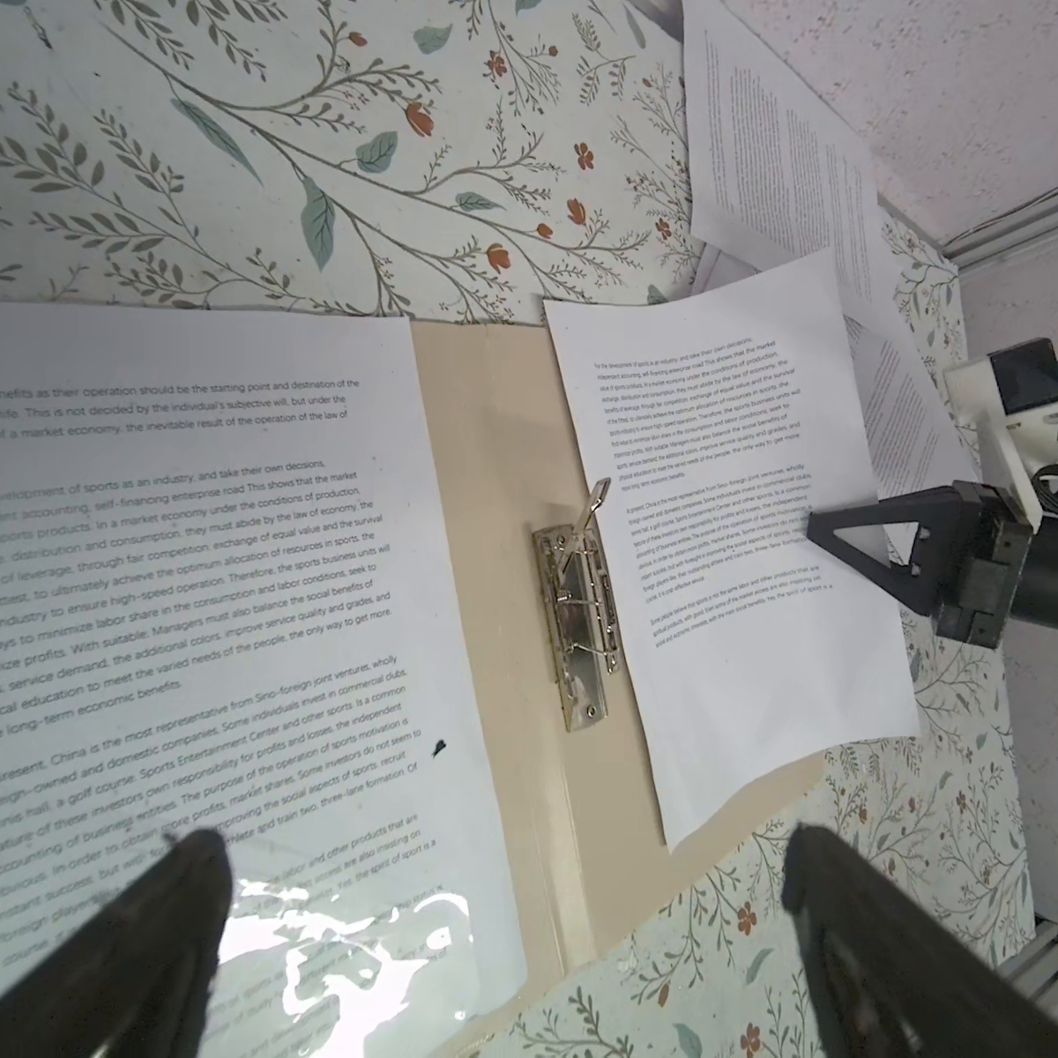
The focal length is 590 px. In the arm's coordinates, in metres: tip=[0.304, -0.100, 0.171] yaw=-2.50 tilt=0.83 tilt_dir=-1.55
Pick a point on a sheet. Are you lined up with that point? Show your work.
Sheet: pixel (711, 383)
Going straight down, the gripper lands at: (281, 733)
Offset right in the image ≈ 0.273 m
Offset up in the image ≈ 0.195 m
Image right, in the arm's axes = (cos(yaw), sin(yaw)) = (cos(-2.50), sin(-2.50)) = (-0.801, -0.598)
Image up, in the arm's axes = (-sin(yaw), cos(yaw)) = (0.598, -0.801)
Move = offset right × image right + offset up × image up = 0.273 × (-0.801, -0.598) + 0.195 × (0.598, -0.801) = (-0.102, -0.319) m
Target = tip + move = (0.304, -0.100) + (-0.102, -0.319) = (0.202, -0.419) m
Distance to move = √((-0.102)² + (-0.319)²) = 0.335 m
Lined up (within 0.02 m)? 0.335 ≥ 0.02, so no
